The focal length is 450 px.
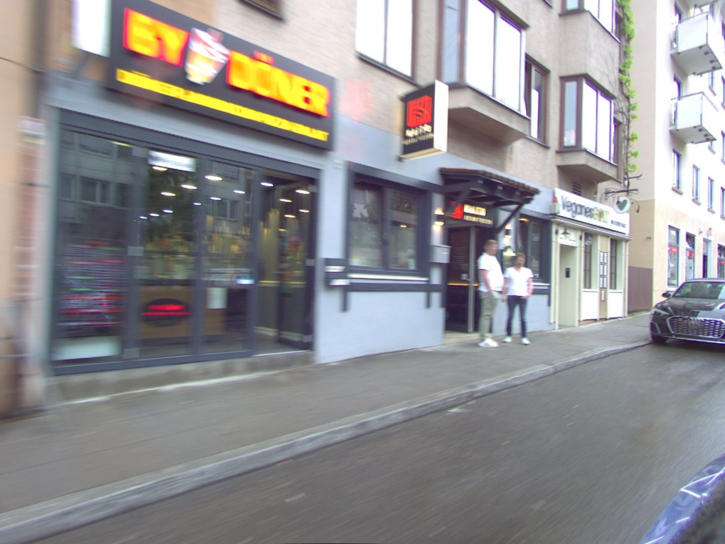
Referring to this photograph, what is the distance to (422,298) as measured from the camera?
782cm

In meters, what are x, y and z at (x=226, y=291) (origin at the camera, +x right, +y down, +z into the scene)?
(-2.10, 0.28, 6.81)

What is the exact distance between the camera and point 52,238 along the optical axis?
4076 mm

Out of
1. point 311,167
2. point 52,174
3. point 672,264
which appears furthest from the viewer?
point 672,264

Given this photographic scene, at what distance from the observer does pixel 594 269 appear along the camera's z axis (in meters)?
13.4

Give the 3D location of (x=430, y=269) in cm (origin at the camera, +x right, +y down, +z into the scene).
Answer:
(117, -5, 793)

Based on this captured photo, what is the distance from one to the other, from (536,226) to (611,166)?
292 cm

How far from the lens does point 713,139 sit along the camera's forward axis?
23.7 metres

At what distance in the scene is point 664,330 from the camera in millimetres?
9889

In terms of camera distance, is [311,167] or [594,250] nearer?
[311,167]

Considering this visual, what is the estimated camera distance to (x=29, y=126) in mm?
3817

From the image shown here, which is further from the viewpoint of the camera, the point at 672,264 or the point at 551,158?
the point at 672,264

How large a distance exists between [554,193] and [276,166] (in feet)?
26.0

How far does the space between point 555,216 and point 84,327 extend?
410 inches

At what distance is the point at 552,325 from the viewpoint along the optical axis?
11.3 metres

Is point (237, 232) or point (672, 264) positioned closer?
point (237, 232)

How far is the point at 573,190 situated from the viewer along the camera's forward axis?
39.6 feet

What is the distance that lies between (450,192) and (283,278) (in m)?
3.39

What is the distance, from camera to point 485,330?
8.22 metres

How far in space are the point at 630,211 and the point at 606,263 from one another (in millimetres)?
2541

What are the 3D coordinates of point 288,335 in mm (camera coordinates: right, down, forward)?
(-1230, 1006, 7404)

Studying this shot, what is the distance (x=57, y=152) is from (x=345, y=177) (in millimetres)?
3631

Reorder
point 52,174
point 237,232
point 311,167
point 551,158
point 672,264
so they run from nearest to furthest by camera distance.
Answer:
1. point 52,174
2. point 311,167
3. point 237,232
4. point 551,158
5. point 672,264
